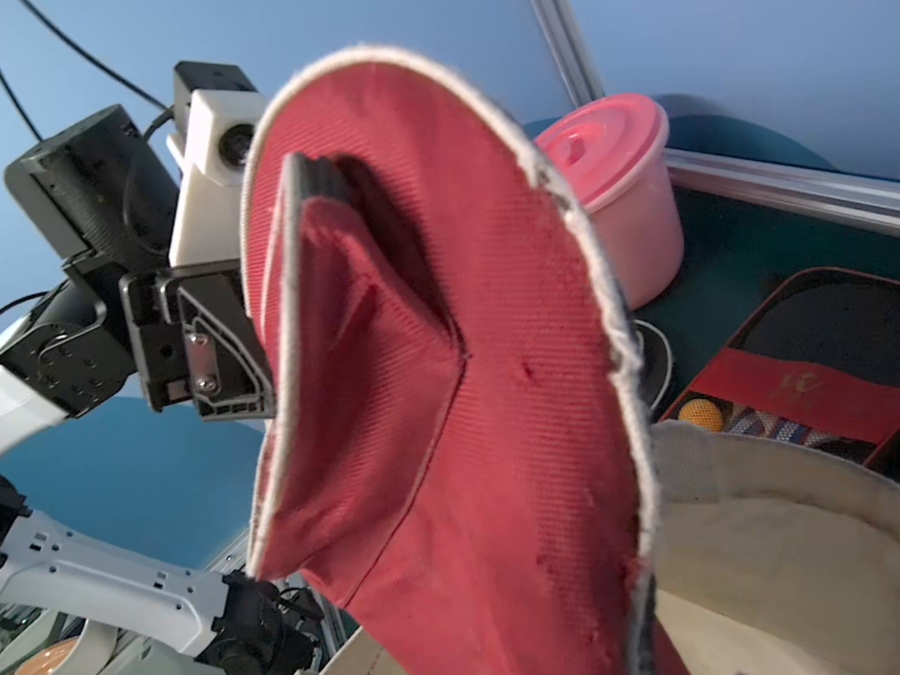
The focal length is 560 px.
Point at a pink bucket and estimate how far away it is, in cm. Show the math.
Location: (604, 142)
Opposite edges: (588, 105), (679, 265)
Span in pixels = √((679 − 588)² + (265 − 105)²) = 184 px
True span ≈ 21.9 cm
Depth = focal length × true span / span in pixels = 560 × 21.9 / 184 = 66.7 cm
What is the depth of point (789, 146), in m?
0.631
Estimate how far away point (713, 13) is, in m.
0.596
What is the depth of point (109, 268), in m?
0.323
